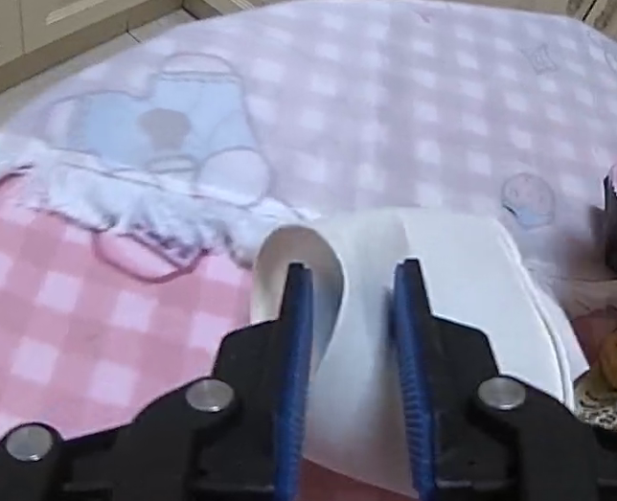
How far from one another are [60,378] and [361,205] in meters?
0.12

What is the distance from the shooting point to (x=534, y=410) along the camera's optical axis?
77 mm

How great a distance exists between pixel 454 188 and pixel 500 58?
107 mm

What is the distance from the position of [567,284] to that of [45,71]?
3.842 ft

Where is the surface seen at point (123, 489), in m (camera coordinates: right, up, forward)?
(-0.023, -0.030, 0.066)

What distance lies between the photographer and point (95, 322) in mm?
169

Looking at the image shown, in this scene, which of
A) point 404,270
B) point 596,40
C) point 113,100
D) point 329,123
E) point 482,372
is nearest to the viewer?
point 482,372

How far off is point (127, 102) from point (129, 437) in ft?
0.56

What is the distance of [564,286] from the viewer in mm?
214

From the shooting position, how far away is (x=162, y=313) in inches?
6.96

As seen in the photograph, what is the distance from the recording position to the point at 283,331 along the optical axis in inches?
3.95

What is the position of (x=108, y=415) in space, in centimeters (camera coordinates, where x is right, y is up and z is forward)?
(-5.6, -4.8, 15.5)

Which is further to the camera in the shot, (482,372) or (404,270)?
(404,270)

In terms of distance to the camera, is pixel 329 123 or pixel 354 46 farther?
pixel 354 46

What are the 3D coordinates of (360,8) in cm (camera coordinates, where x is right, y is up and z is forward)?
(2.7, 12.5, 28.8)

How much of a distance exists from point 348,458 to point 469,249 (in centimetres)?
5.6

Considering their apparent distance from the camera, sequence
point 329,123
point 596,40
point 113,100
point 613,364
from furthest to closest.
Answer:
point 596,40 > point 329,123 > point 113,100 > point 613,364

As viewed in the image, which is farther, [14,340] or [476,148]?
[476,148]

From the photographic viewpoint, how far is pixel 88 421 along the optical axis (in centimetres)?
15.3

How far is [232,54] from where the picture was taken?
24.6cm

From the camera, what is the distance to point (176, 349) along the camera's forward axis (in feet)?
0.56

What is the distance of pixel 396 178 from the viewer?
0.747 feet
